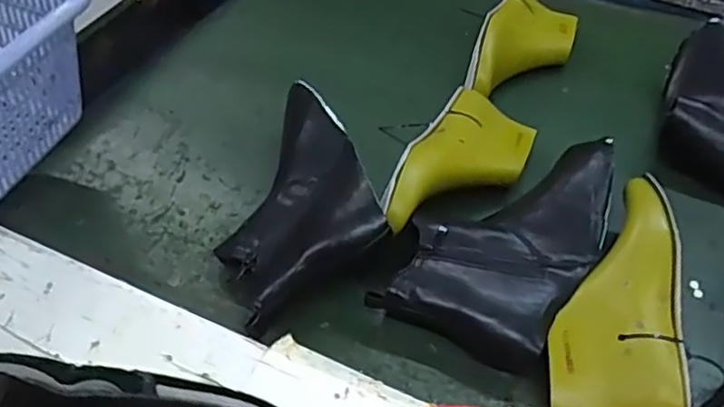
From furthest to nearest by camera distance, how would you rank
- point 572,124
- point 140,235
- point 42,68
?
point 572,124
point 140,235
point 42,68

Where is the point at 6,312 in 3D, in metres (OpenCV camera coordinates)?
(-0.294, 0.090, 0.525)

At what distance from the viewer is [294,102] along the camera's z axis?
2.185 ft

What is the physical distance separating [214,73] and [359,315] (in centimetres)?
41.3

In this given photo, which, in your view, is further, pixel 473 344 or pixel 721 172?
pixel 721 172

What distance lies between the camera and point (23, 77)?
1.773 ft

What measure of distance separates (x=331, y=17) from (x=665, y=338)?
643 mm

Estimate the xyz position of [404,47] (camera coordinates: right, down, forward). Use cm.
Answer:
(5.9, -21.7, 88.5)

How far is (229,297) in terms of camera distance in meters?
0.586

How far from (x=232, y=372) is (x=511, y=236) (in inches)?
10.61

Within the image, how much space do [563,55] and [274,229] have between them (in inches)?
18.60

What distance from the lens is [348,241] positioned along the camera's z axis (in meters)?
0.542

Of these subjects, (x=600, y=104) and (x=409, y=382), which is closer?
(x=409, y=382)

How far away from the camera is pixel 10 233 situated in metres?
0.583

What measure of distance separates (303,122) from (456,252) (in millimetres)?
204

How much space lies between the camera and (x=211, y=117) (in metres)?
0.763

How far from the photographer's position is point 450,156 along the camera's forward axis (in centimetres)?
63.2

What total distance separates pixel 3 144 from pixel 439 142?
403 mm

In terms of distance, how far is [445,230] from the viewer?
1.900ft

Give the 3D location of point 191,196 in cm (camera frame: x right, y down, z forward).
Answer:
(-18.0, -0.7, 67.3)

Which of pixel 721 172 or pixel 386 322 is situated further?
pixel 721 172

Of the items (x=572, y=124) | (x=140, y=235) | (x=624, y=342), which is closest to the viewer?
(x=624, y=342)

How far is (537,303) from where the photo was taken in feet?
1.769
